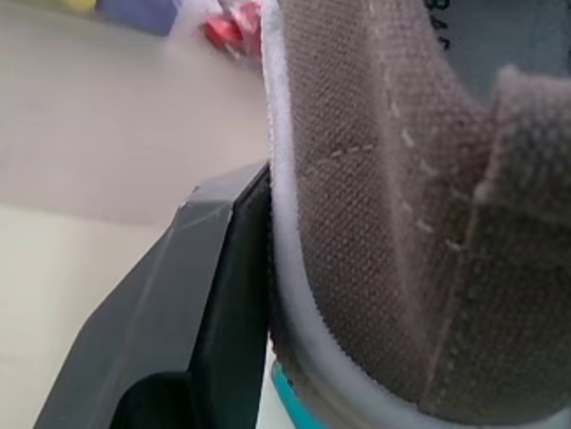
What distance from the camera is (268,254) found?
0.09m

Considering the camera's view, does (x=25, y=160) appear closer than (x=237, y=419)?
No

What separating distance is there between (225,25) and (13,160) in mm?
230

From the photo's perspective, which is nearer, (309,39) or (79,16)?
(309,39)

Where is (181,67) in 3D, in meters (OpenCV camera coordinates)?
(-0.068, -0.098, 0.462)

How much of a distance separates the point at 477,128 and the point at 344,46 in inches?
0.82

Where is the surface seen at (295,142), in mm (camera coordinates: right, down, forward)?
(1, -8, 76)

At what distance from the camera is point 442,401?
2.66 inches

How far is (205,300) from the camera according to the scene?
7.0cm

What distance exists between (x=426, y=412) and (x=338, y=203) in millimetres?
23

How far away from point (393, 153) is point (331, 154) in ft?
0.04

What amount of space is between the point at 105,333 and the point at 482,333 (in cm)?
3.6

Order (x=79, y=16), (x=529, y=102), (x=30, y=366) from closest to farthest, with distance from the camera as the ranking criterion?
(x=529, y=102)
(x=30, y=366)
(x=79, y=16)

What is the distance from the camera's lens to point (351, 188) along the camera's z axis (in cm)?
6.9

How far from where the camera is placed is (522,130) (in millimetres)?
50

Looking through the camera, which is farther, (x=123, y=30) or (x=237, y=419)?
(x=123, y=30)

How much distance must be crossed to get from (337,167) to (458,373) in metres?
0.02

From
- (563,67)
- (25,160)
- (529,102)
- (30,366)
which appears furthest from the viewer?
(25,160)

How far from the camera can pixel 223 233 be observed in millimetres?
80

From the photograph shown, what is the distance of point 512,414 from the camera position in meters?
0.07

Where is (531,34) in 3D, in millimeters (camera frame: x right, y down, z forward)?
(39, -29, 105)

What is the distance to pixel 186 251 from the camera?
0.08 m

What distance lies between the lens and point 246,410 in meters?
0.08
